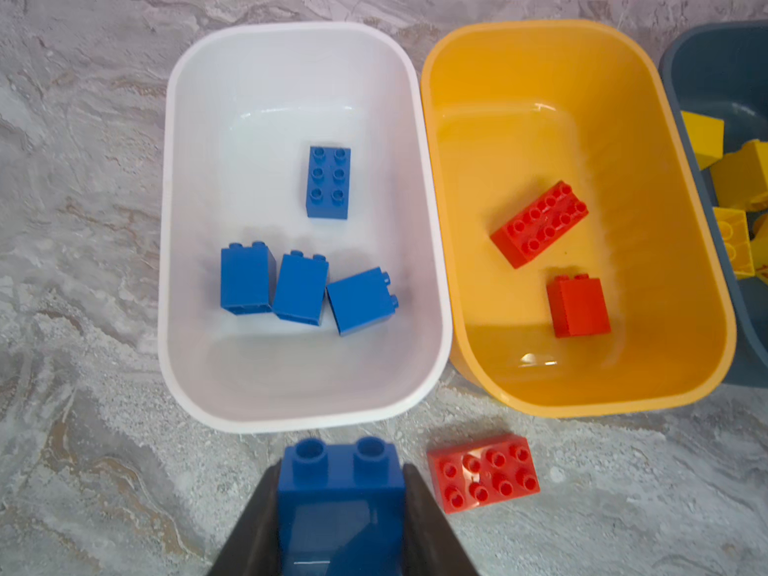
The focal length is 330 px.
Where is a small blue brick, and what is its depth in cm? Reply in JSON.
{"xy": [362, 300], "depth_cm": 22.2}
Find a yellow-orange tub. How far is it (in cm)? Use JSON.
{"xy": [547, 106], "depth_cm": 28.4}
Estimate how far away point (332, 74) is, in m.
0.258
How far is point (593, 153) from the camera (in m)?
0.270
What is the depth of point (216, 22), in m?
0.307
